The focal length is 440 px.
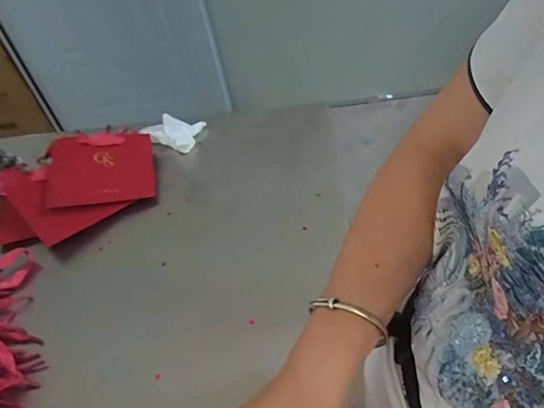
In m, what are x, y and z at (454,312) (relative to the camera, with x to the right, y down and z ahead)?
(0.112, 0.067, 0.263)

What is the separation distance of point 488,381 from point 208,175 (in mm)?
520

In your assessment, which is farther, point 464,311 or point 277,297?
point 277,297

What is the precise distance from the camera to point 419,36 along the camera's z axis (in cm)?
58.5

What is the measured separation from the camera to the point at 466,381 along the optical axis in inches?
9.03

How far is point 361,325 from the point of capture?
0.904ft

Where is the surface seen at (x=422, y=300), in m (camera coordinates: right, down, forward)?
(0.106, 0.068, 0.302)

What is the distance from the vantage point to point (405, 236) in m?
0.30

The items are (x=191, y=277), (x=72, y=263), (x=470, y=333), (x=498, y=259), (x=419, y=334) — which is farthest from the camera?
(x=191, y=277)

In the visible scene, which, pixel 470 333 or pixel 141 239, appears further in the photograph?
pixel 141 239

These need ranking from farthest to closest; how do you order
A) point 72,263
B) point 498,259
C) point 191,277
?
1. point 191,277
2. point 72,263
3. point 498,259

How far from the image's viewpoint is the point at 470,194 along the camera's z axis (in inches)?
8.81

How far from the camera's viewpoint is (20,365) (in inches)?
19.02

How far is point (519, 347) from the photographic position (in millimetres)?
213

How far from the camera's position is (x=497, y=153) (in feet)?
0.67

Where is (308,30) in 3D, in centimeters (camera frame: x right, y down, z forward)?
(4.1, -19.3, 48.7)

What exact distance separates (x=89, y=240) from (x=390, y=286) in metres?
0.45

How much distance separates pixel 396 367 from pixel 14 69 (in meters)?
2.08

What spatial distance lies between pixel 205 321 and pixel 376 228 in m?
0.43

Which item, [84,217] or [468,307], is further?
[84,217]

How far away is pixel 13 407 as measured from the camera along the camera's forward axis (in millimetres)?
446

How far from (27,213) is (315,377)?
0.50 m

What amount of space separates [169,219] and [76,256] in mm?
126
